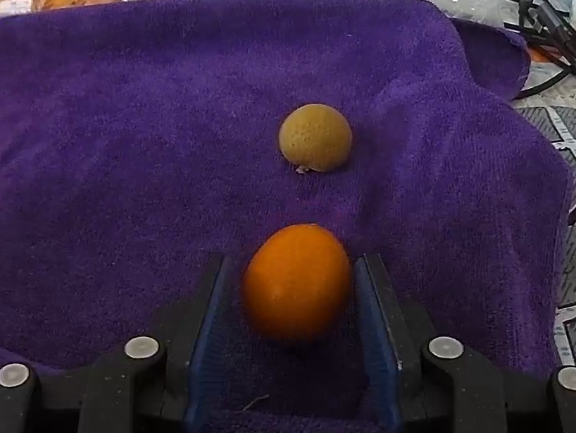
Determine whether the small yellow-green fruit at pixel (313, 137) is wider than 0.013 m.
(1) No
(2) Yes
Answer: 2
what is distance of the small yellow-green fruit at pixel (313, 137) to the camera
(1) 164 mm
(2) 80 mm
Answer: 1
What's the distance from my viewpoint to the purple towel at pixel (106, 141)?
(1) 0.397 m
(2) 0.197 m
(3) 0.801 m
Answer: 2
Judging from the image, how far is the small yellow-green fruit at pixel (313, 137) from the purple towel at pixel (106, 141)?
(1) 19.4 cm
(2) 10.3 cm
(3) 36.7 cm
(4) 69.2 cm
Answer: 2
